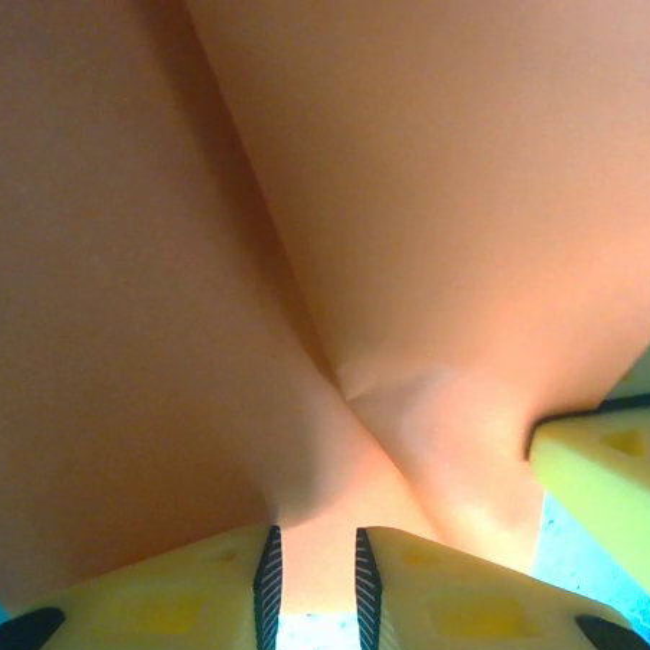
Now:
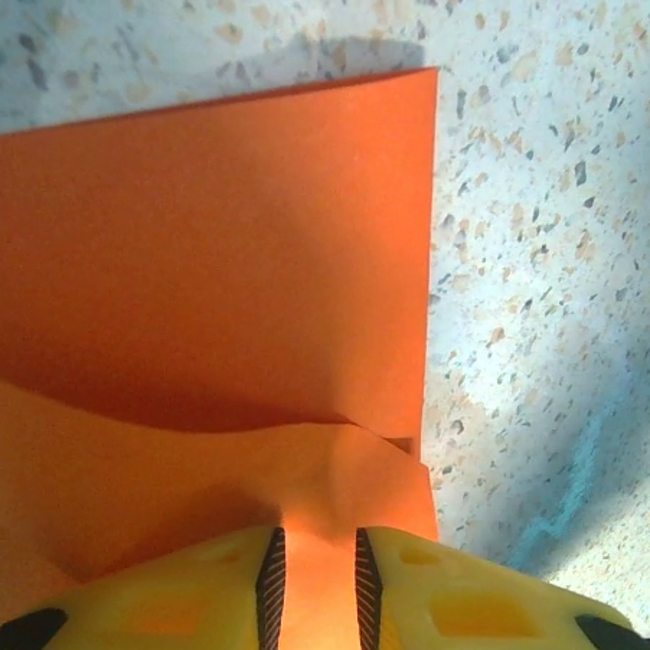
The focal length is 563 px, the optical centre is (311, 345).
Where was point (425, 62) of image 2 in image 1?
out of view
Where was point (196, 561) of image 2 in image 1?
on the gripper
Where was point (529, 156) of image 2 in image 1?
out of view
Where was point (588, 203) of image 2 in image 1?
out of view
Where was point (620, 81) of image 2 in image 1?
out of view
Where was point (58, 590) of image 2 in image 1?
on the gripper
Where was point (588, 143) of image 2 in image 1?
out of view
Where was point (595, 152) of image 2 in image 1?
out of view
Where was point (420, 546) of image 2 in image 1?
on the gripper
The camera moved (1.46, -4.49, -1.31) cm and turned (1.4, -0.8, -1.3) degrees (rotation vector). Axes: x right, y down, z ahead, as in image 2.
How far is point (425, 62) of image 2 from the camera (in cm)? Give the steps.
In image 1: out of view, so can't triangulate
Depth ≈ 7.2 cm
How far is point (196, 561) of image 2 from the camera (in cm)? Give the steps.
In image 1: it moves with the camera, so can't triangulate
Depth ≈ 7.4 cm
